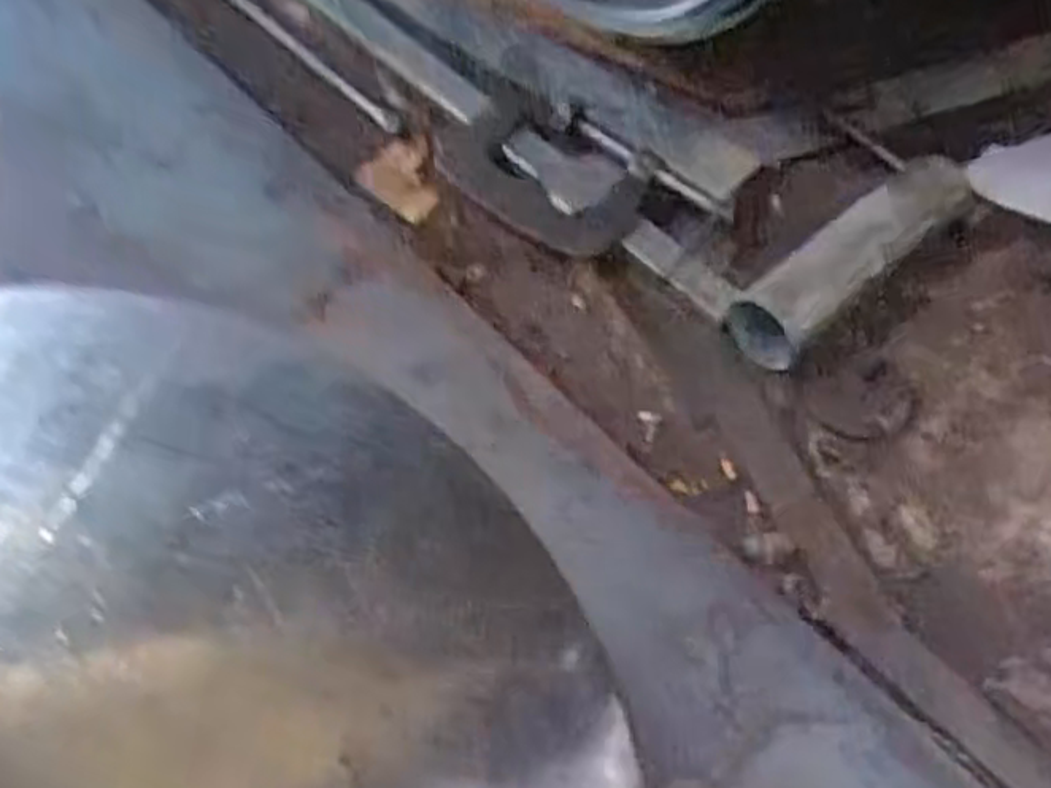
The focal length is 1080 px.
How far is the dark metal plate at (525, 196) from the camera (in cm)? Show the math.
Edges: (449, 124), (611, 247)
Physical span ~ 29.3 cm
Span in the image = sqrt((611 - 449)**2 + (247 - 124)**2) = 203 px
Depth = focal length * physical span / span in the image = 1080 * 29.3 / 203 = 155.9 cm
